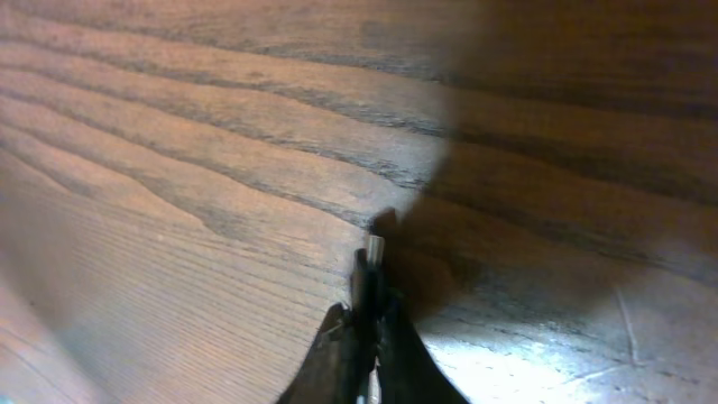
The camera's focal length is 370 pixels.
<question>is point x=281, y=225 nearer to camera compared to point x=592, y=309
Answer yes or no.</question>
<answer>no</answer>
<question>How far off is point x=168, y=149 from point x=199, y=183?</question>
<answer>0.014 metres</answer>
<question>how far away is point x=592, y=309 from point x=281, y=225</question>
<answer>0.074 metres</answer>
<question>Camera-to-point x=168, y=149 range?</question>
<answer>0.109 metres</answer>
